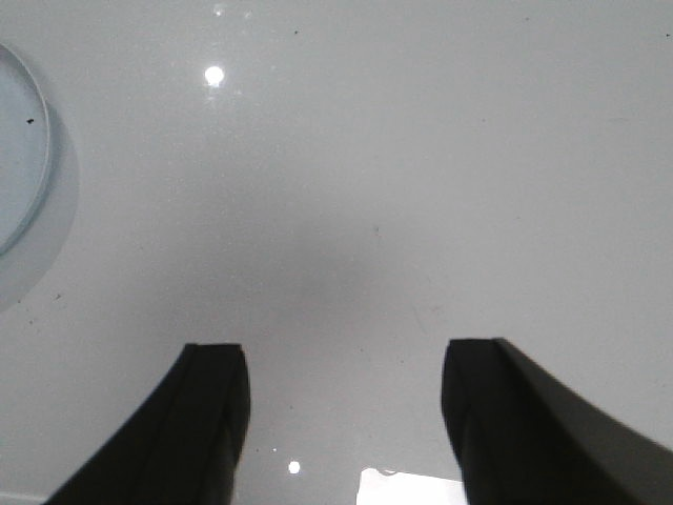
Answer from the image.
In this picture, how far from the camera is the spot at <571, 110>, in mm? About 354 millimetres from the camera.
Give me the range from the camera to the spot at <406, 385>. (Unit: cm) The camera is 31.1 centimetres from the spot at <406, 385>.
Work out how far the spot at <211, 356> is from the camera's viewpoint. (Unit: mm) Approximately 104 millimetres.
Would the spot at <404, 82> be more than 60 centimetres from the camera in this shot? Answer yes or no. No.
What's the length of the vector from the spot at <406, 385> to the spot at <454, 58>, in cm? Just about 22.3 centimetres.
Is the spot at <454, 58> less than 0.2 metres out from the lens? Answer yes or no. No.
